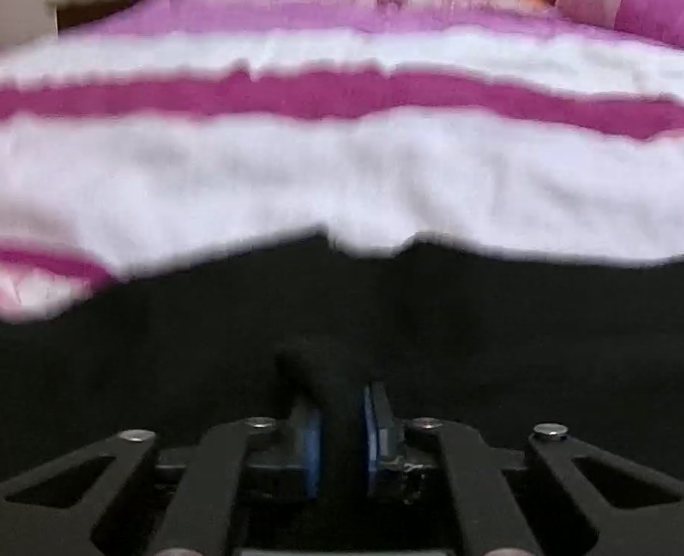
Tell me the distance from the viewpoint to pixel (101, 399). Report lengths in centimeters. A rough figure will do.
16 centimeters
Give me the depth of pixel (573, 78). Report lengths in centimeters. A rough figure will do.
53 centimeters
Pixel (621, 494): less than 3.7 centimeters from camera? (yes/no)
no
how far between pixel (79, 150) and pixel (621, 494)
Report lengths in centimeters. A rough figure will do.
34 centimeters
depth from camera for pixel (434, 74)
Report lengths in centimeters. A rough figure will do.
50 centimeters
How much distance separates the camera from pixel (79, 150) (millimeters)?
317 millimeters
